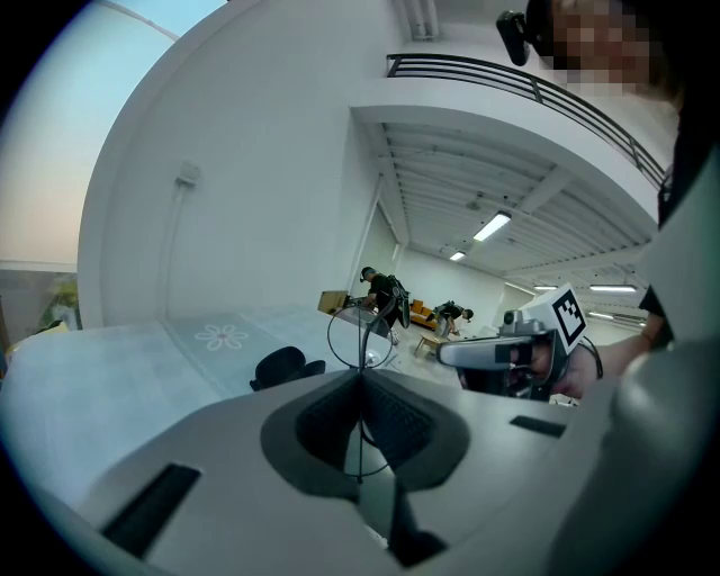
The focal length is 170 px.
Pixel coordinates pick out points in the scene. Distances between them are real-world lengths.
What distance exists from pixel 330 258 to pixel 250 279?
85.0cm

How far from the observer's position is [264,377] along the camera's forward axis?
0.307m

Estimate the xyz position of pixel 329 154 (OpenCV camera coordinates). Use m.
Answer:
(-0.229, -0.985, 1.080)

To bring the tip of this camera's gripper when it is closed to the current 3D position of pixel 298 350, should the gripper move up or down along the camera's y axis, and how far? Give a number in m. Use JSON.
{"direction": "down", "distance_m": 0.127}

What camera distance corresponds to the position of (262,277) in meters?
0.944

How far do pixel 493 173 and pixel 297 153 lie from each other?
6.642ft

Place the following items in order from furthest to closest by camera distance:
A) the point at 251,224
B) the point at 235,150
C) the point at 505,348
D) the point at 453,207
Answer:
the point at 453,207 → the point at 251,224 → the point at 235,150 → the point at 505,348

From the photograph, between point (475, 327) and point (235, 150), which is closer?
point (235, 150)

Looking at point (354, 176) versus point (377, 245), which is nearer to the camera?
point (354, 176)

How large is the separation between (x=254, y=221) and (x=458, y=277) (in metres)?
4.966

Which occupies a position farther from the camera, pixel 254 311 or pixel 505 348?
pixel 254 311

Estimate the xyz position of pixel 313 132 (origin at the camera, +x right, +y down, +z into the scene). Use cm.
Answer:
(-29.9, -99.4, 85.5)

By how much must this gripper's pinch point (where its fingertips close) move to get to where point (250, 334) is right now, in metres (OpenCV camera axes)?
(-0.361, 0.106, 0.372)

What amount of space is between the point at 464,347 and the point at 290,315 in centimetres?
74.0

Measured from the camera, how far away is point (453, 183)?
1.939 metres

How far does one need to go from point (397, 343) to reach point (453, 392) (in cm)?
342.1

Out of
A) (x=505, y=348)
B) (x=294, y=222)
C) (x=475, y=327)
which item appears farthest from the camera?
(x=475, y=327)

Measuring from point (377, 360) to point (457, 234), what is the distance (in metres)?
3.814

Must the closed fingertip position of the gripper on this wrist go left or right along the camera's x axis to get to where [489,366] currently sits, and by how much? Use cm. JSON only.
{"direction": "right", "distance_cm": 12.7}

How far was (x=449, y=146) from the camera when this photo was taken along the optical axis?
1365 millimetres

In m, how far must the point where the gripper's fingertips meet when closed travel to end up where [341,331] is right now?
0.667

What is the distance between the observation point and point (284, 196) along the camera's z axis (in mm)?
890

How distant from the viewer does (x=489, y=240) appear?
295.5cm

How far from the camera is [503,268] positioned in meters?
3.950

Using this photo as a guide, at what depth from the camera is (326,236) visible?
4.750 ft

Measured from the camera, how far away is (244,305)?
869 millimetres

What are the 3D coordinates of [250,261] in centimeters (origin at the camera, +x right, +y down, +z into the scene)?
(-59.7, -13.2, 83.2)
